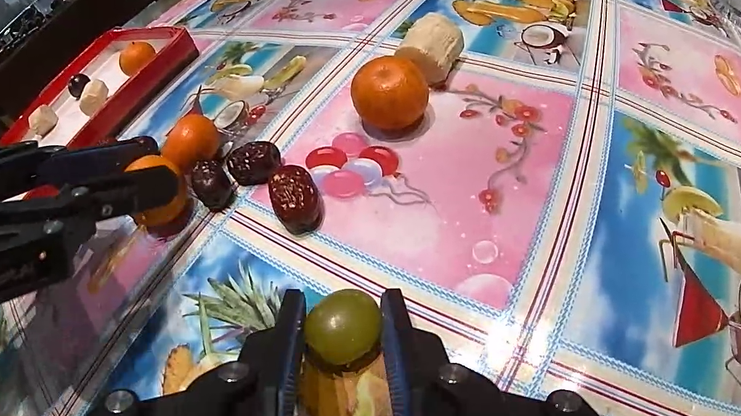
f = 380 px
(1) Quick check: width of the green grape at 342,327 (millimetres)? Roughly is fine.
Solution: 25 millimetres
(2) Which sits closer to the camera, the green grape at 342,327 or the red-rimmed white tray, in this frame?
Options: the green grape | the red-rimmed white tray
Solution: the green grape
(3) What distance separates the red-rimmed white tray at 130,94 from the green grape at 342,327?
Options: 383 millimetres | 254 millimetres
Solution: 254 millimetres
